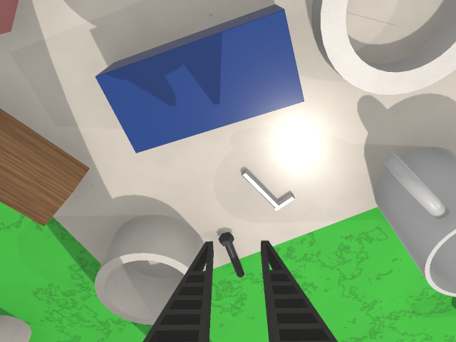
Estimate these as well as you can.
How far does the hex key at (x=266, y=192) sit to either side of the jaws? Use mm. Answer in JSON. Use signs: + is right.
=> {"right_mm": 27}
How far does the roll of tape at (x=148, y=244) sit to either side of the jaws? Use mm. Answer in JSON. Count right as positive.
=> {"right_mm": -70}
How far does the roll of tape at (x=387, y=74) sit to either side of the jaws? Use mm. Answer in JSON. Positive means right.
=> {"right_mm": 98}
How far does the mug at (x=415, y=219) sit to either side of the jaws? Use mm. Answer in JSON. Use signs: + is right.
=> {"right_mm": 125}
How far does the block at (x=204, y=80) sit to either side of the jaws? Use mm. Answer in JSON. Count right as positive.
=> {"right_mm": -19}
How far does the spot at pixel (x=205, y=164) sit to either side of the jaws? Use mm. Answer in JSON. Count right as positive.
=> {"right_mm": -24}
